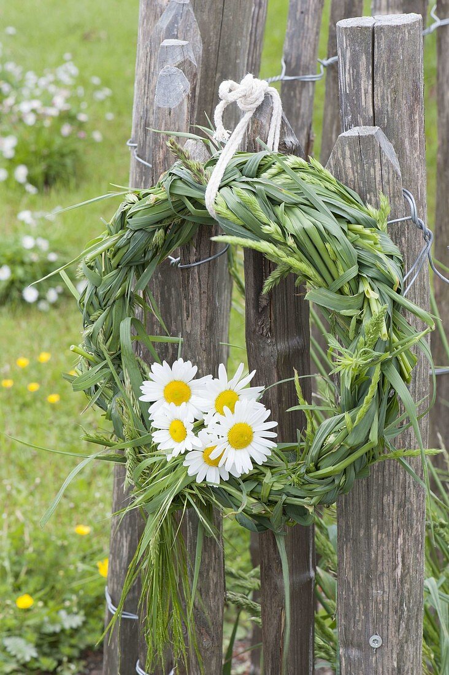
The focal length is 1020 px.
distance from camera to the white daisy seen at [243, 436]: 85 cm
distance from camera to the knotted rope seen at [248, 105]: 87 cm
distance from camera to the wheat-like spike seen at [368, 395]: 78 cm
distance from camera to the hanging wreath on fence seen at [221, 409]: 86 cm
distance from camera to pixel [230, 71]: 111 cm
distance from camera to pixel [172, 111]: 94 cm
